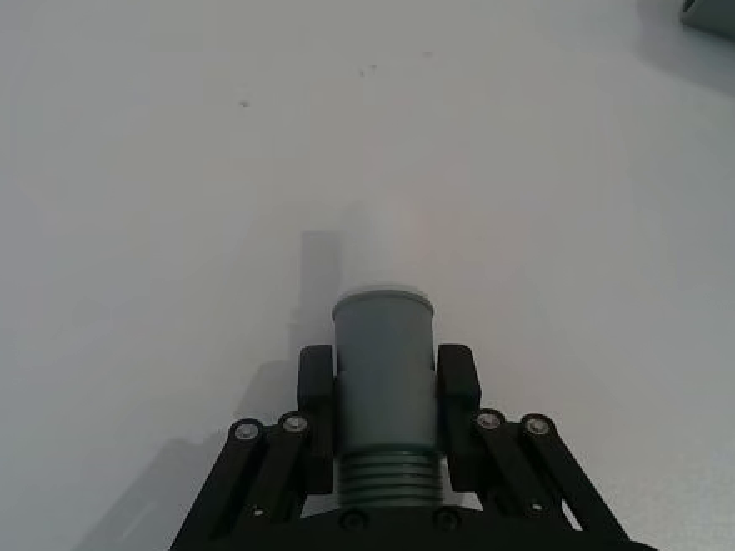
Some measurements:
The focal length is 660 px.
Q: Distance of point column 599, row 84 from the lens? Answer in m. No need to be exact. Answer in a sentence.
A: The distance from the camera to point column 599, row 84 is 0.26 m.
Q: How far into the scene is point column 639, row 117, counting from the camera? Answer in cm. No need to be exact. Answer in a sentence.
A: Point column 639, row 117 appears at a camera distance of 26 cm.
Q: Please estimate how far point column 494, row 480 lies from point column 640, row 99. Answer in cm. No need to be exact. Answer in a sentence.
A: Point column 640, row 99 lies at a distance from point column 494, row 480 of about 19 cm.
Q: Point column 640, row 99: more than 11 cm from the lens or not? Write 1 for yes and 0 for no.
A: 1
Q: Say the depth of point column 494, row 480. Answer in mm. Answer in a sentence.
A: From the lens, point column 494, row 480 is about 139 mm away.
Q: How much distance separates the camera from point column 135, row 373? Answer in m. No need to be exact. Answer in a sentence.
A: The camera sees point column 135, row 373 at a depth of 0.17 m.
